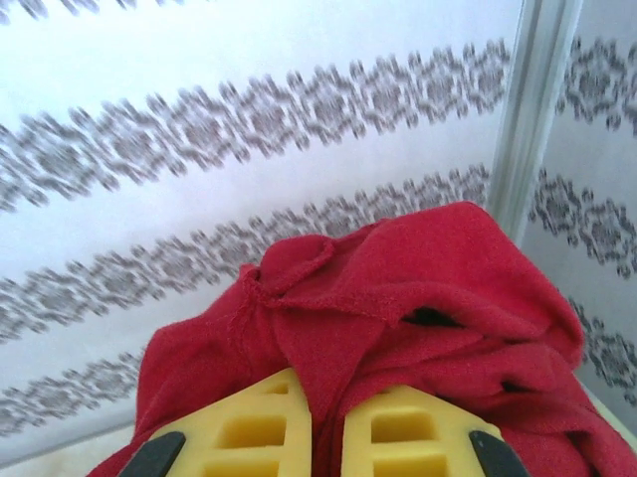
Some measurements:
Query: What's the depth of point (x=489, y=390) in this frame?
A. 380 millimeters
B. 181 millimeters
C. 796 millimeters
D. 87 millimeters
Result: D.
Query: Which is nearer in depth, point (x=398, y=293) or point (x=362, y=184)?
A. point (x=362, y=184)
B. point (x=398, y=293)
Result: B.
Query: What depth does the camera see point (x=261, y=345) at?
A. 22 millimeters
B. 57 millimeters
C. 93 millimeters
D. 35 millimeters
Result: C.
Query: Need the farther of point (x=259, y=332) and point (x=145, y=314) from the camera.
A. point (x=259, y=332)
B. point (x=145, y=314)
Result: B.
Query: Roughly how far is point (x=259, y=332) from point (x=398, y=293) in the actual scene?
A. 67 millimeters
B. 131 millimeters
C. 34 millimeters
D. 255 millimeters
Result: C.
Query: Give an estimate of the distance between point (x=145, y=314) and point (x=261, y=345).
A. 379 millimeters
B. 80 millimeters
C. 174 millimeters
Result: A.
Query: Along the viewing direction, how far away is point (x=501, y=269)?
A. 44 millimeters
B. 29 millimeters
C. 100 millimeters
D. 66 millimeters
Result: C.
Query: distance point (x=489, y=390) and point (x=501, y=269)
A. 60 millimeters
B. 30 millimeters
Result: B.
